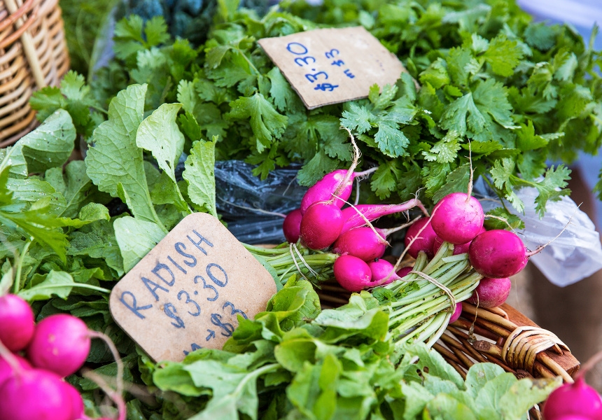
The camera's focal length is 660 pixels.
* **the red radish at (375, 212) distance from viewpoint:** 0.530m.
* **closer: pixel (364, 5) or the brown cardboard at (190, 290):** The brown cardboard at (190, 290).
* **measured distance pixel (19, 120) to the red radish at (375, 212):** 0.346m.
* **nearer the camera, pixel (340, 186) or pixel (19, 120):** Pixel (340, 186).
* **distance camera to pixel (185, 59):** 0.609m.
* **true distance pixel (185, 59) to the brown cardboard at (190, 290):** 0.245m.
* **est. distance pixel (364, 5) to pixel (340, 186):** 0.329m.
